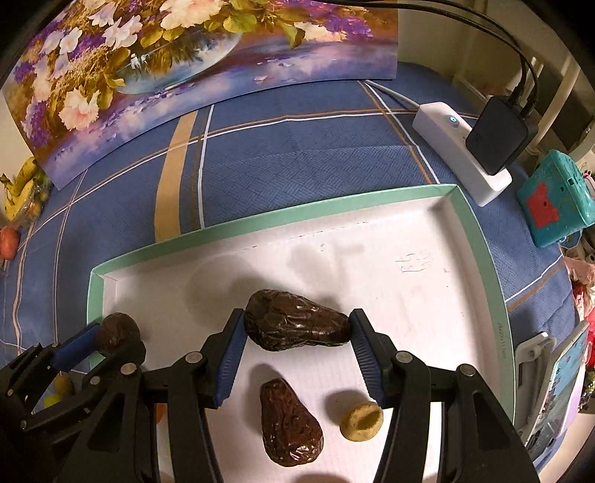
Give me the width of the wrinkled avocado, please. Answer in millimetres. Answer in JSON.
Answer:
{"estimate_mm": 25}
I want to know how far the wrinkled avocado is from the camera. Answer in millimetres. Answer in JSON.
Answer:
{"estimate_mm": 102}
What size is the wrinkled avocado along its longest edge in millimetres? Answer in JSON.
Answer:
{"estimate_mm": 52}
